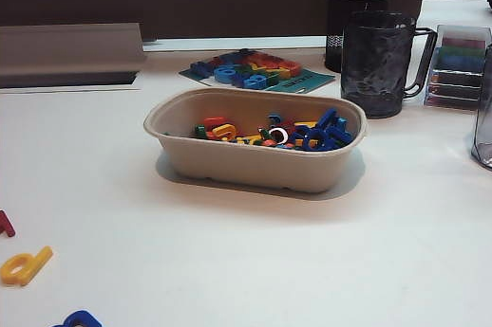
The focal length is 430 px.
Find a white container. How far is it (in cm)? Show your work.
Pixel: (222, 161)
Endpoints: (144, 125), (352, 148)
Apparent span = √((352 − 144)² + (148 − 125)²) = 209 px
Actual span ≈ 17.3 cm
Distance from the camera = focal length × actual span ÷ apparent span = 430 × 17.3 ÷ 209 = 35.6 cm
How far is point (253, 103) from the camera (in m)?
0.424
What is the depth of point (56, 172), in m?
0.392
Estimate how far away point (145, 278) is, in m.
0.285
